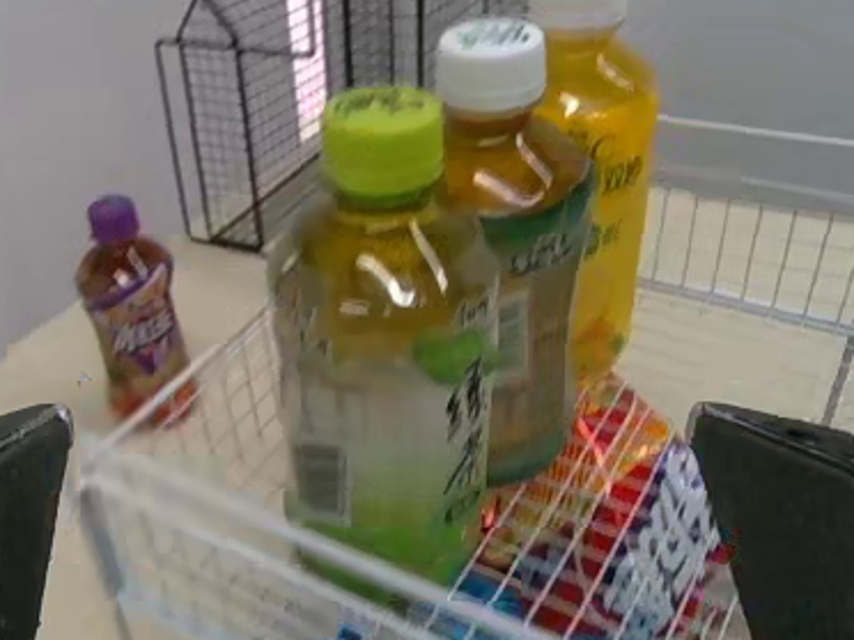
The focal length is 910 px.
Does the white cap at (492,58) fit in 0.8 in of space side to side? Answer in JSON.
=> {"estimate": false}
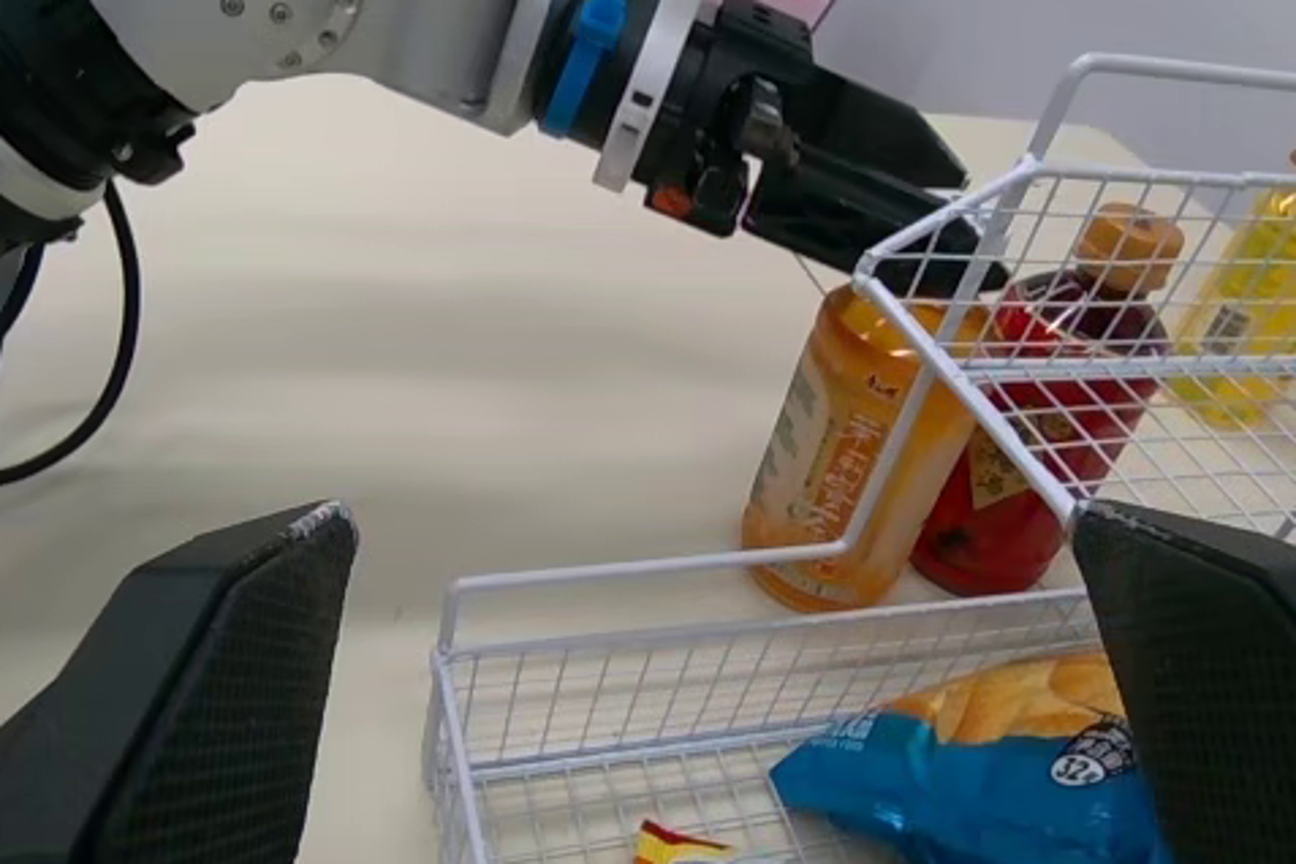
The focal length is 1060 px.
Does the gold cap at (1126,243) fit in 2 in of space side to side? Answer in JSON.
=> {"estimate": true}
